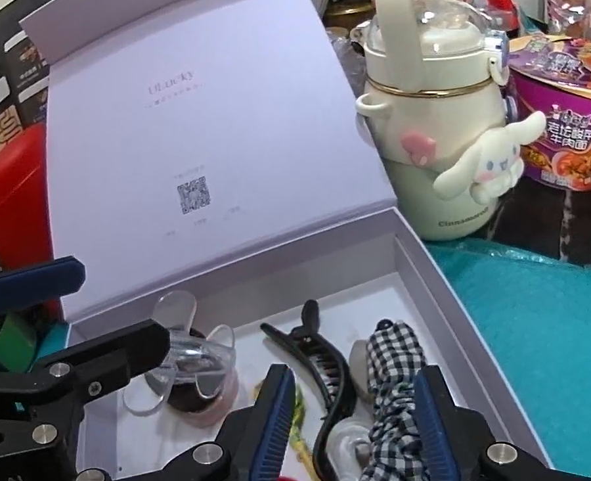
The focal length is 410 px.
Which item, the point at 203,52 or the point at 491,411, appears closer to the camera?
the point at 491,411

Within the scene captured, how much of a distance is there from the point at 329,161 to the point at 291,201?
0.104ft

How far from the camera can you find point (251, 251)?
0.225 m

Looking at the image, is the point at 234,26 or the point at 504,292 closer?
the point at 504,292

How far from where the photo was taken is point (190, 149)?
0.242m

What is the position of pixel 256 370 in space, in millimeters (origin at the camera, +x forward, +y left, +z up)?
(233, 25, -77)

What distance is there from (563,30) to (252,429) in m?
0.637

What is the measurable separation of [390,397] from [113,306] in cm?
17.2

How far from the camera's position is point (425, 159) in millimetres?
217

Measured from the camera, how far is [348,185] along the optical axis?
0.741ft

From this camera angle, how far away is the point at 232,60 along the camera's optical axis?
0.254 m

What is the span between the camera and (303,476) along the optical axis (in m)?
0.180

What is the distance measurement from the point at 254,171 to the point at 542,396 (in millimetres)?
202

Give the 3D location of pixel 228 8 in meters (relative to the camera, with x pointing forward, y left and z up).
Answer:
(0.268, 0.056, 0.175)

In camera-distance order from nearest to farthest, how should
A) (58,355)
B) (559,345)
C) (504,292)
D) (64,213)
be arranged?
(58,355) < (559,345) < (504,292) < (64,213)

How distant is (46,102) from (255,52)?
0.203 m

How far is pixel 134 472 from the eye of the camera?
0.663 feet

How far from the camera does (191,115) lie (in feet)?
0.812

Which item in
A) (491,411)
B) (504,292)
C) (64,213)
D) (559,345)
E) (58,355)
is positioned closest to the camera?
(58,355)

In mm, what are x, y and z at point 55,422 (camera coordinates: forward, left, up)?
(84, 65, -45)

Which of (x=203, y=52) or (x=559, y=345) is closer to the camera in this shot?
(x=559, y=345)

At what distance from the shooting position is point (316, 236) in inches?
8.89

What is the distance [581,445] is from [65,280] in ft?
0.881
